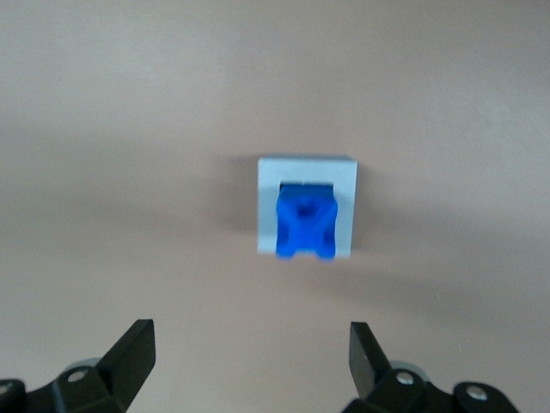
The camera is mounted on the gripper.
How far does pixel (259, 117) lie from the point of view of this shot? 37.2 cm, roughly.
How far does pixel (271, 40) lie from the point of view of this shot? 35.4 cm, roughly.
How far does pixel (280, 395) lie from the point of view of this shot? 45.1 cm, roughly.
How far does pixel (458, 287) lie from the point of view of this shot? 39.9 cm, roughly.
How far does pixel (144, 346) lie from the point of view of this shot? 12.9 cm, roughly.
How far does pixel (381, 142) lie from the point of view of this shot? 36.9 cm, roughly.
